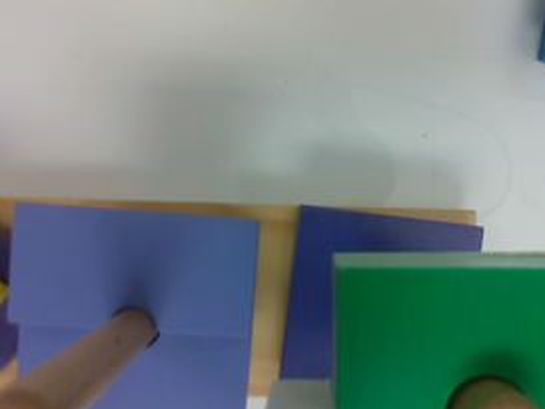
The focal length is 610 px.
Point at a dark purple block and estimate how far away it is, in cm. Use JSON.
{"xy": [326, 232], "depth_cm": 25.9}
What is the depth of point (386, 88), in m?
0.294
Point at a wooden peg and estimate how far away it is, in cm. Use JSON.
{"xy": [42, 404], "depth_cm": 10.8}
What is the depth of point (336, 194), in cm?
29.3
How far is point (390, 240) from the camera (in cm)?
26.0
